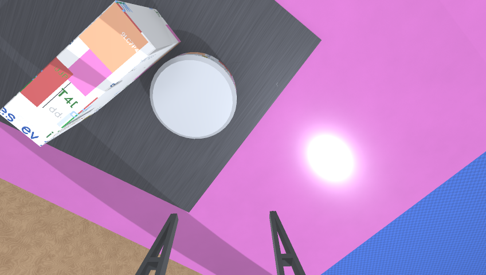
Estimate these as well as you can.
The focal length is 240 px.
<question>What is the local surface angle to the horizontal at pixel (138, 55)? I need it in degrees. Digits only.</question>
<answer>0</answer>
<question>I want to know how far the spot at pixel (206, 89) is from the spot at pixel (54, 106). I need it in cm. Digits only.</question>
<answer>11.9</answer>
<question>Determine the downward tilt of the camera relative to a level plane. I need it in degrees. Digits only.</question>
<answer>65</answer>
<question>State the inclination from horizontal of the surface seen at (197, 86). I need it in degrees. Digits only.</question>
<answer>0</answer>
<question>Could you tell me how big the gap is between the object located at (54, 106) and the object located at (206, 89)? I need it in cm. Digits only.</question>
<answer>0.7</answer>
